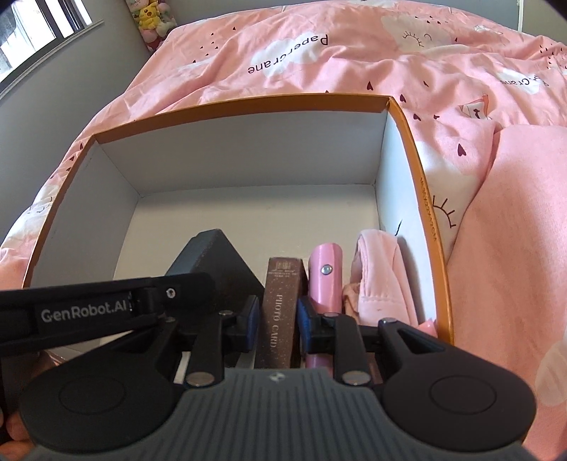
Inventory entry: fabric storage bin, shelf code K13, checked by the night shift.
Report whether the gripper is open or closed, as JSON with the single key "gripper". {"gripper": "open"}
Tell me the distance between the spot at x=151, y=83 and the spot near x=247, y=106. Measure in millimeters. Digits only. 543
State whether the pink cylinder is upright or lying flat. Upright
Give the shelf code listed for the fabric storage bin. The shelf code listed for the fabric storage bin is K13.
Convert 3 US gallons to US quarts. Three US gallons equal 12 US quarts.
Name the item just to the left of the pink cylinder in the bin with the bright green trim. The bin's trim is brown, not bright green, and the item just left of the pink cylinder is a brown block-shaped object.
